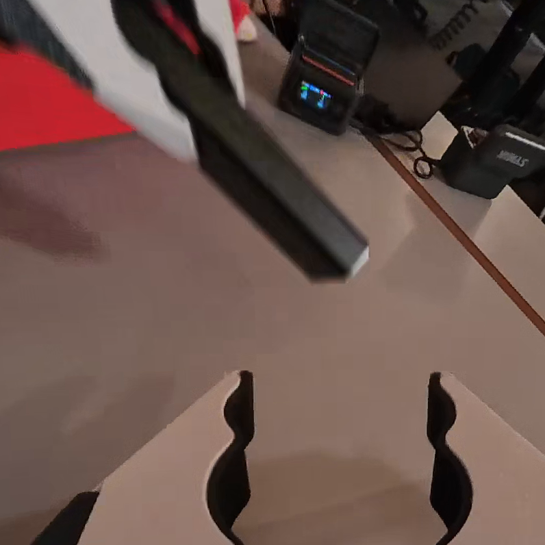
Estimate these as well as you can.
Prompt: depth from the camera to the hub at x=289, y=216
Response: Approx. 28.3 centimetres

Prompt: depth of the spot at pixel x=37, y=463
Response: Approx. 29.6 centimetres

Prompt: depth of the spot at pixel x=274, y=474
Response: Approx. 33.4 centimetres

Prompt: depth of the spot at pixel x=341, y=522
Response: Approx. 32.3 centimetres

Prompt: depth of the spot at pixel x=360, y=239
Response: Approx. 29.0 centimetres

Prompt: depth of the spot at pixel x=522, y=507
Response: Approx. 7.8 centimetres

